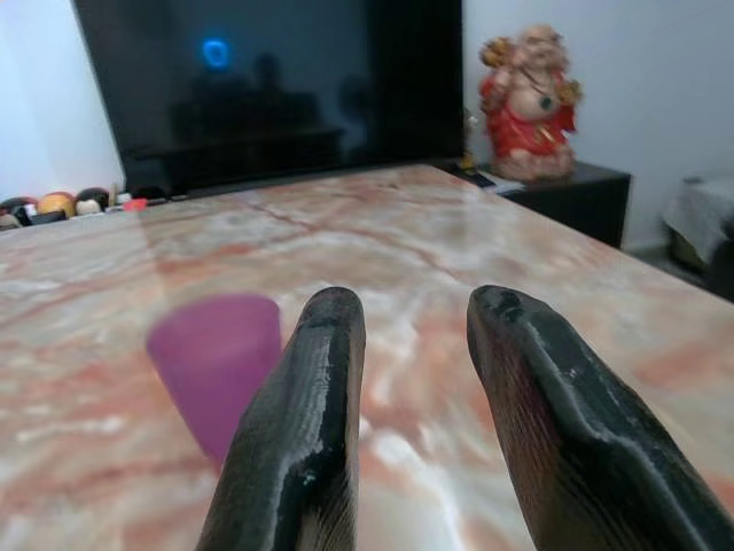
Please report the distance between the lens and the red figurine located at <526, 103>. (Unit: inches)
55.0 inches
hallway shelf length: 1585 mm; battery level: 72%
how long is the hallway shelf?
1585 mm
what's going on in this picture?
two dark gripper fingers reach over a marble-patterned surface with a purple cup on it, and there's a big dark screen and a laughing buddha-style statue in the background.
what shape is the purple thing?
it's like a cone with the tip cut off, wider at one end than the other.
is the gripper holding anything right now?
no, its fingers are open with nothing between them.
